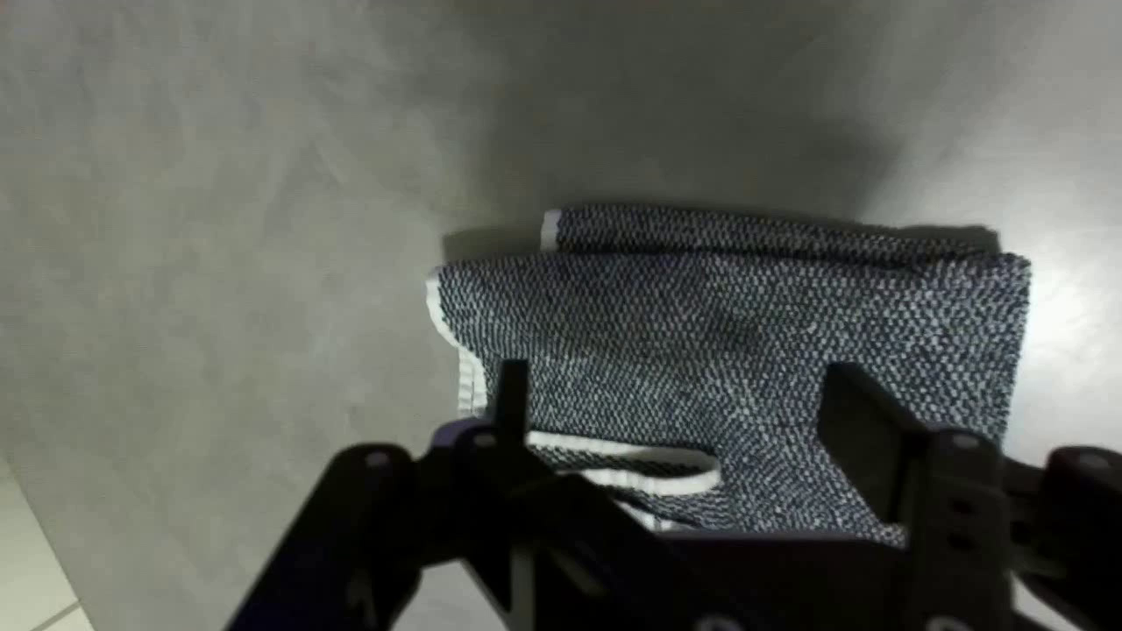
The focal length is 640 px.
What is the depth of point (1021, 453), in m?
0.255
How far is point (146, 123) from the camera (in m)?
0.398
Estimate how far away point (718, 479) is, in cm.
26.6
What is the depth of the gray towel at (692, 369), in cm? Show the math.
Physical span ≈ 22.4 cm
Opposite edges: (460, 348), (1009, 398)
Span in the image = √((1009 − 460)² + (398 − 348)²) = 551 px
Distance = focal length × physical span ÷ span in the image = 640 × 22.4 ÷ 551 = 26.0 cm
